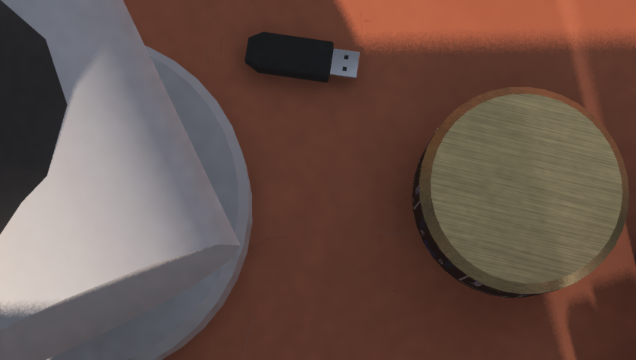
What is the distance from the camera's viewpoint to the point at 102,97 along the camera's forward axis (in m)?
0.255

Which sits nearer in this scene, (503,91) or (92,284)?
(92,284)

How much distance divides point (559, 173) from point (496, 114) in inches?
1.36

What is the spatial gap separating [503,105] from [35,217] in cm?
22.1

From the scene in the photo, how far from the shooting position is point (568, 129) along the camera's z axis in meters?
0.397

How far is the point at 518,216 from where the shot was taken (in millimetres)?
391

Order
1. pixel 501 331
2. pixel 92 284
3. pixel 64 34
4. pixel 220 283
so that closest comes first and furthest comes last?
pixel 92 284, pixel 64 34, pixel 220 283, pixel 501 331

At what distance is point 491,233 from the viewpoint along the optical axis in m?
0.389

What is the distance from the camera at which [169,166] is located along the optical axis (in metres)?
0.262

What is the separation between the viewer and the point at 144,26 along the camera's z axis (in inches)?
17.26

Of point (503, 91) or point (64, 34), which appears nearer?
point (64, 34)

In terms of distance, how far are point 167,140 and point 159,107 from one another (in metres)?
0.014

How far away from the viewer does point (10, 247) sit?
0.759ft

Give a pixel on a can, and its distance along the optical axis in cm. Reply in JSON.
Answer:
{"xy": [520, 193], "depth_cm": 39.2}

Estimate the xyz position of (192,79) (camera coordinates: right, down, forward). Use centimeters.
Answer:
(-5.1, -4.1, 40.1)

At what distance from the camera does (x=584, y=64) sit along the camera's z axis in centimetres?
43.8

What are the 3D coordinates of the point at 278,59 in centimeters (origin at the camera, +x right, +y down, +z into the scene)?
(-1.7, -5.2, 42.6)

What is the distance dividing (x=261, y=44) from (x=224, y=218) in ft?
0.525
